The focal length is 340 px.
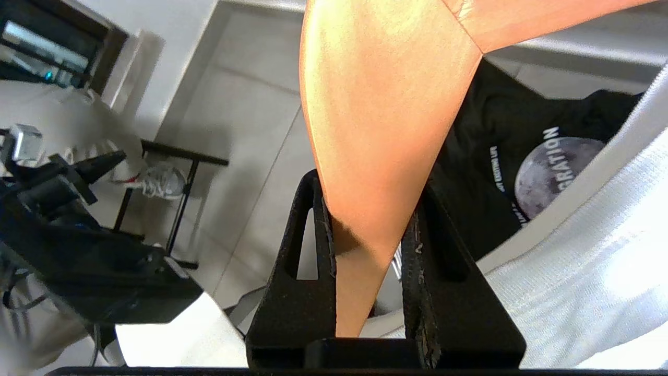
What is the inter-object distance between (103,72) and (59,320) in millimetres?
831

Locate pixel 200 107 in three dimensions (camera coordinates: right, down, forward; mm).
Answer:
(-575, -342, 1428)

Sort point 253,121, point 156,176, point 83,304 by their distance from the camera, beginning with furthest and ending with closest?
1. point 253,121
2. point 156,176
3. point 83,304

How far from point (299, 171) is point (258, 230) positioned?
24.8cm

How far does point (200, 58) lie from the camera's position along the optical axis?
54.46 inches

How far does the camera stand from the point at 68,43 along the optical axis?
1116 millimetres

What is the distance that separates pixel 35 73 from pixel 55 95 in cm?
65.0

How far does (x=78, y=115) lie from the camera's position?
647 millimetres

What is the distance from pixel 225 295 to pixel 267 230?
0.293 m

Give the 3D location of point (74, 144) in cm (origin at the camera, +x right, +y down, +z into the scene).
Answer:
(-50.9, -8.5, 65.1)

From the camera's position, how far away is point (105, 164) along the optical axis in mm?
553

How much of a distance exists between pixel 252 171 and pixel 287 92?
303 mm

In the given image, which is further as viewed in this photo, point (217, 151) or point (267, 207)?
point (217, 151)

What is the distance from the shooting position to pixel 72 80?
1.144 metres

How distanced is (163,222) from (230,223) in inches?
14.17

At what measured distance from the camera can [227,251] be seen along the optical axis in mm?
1203

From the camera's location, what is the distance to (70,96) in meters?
0.657

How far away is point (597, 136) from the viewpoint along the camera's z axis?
0.410 metres

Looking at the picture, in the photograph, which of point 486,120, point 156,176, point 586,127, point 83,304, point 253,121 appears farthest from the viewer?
point 253,121

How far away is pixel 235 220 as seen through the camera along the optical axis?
1.199m

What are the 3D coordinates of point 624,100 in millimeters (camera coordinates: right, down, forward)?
(353, -107, 413)

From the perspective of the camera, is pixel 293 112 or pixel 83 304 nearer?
pixel 83 304

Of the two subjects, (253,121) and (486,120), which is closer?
(486,120)
